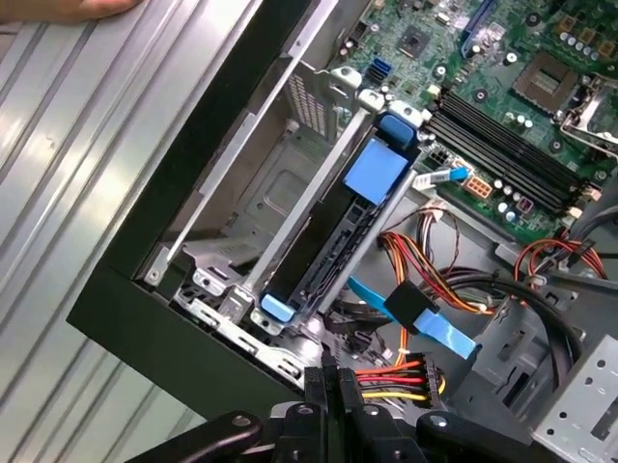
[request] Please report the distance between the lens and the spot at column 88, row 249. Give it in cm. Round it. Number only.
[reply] 36
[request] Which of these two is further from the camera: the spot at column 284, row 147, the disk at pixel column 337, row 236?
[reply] spot at column 284, row 147
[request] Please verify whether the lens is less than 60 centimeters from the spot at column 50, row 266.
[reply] yes
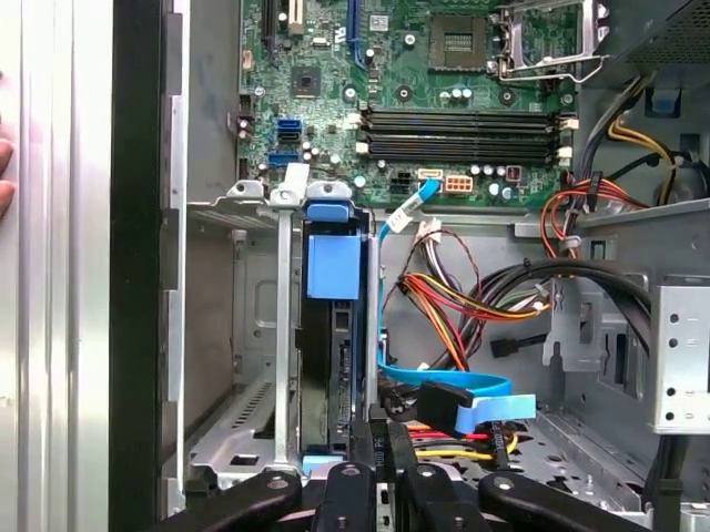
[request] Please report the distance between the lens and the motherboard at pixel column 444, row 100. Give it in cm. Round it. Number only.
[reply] 32
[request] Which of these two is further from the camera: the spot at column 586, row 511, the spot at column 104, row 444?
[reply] spot at column 104, row 444
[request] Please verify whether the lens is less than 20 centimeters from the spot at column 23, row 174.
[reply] no
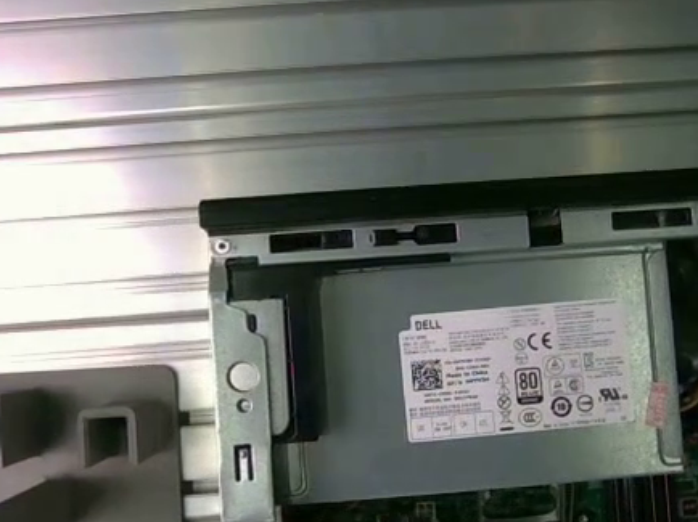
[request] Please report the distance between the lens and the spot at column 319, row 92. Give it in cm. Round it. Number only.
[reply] 39
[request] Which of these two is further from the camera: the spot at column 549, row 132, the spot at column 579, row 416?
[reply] spot at column 549, row 132
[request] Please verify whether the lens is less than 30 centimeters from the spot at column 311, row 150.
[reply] no
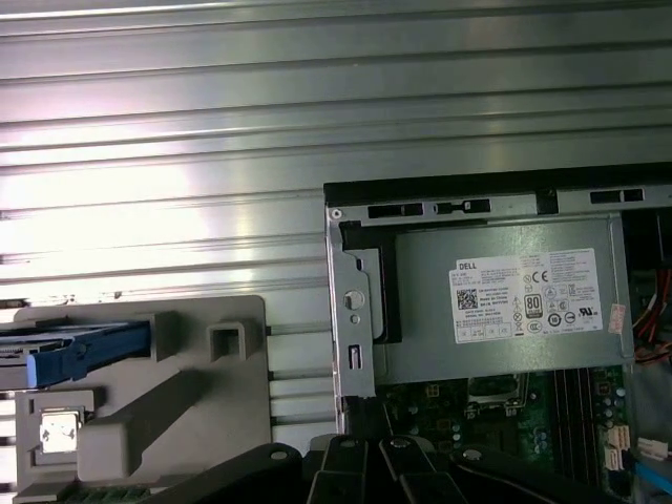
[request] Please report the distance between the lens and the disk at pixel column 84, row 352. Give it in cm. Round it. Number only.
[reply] 24
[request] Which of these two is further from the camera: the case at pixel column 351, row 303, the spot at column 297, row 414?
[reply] spot at column 297, row 414
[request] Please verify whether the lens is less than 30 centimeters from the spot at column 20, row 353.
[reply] yes
